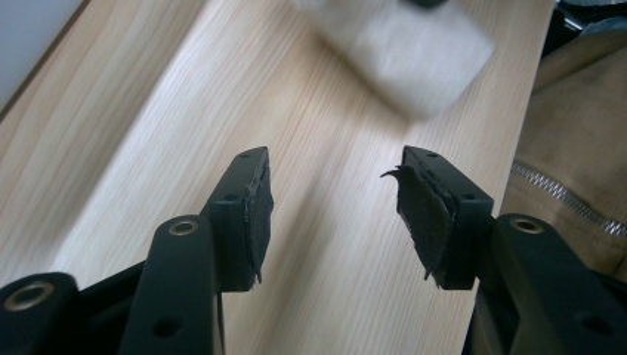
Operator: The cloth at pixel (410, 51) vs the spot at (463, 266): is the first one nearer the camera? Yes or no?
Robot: no
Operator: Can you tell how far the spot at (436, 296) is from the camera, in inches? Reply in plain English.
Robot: The distance between the lens and the spot at (436, 296) is 5.8 inches.
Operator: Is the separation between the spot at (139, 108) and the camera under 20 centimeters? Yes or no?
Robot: yes
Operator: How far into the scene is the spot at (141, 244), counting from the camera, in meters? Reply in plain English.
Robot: The camera sees the spot at (141, 244) at a depth of 0.129 meters.
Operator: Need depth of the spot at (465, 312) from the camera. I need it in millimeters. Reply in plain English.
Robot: From the viewpoint of this photo, the spot at (465, 312) is 149 millimeters away.
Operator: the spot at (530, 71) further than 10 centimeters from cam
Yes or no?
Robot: yes
